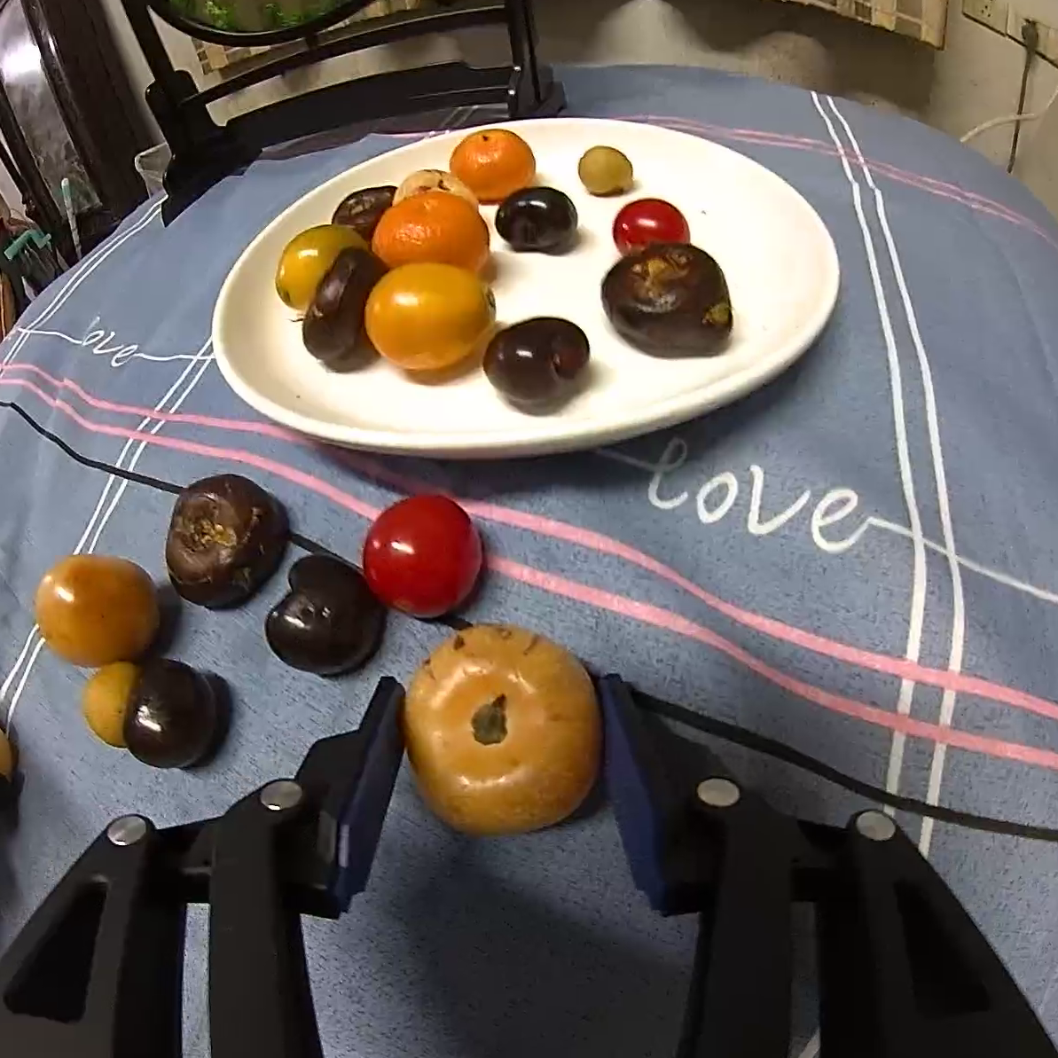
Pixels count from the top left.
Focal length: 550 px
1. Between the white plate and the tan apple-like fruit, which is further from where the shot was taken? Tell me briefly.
Probably the white plate.
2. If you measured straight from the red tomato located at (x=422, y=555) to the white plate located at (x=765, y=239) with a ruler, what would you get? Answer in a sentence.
They're about 0.194 m apart.
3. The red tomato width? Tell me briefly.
Roughly 0.030 m.
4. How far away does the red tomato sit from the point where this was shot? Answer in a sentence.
The camera is 0.131 m from the red tomato.
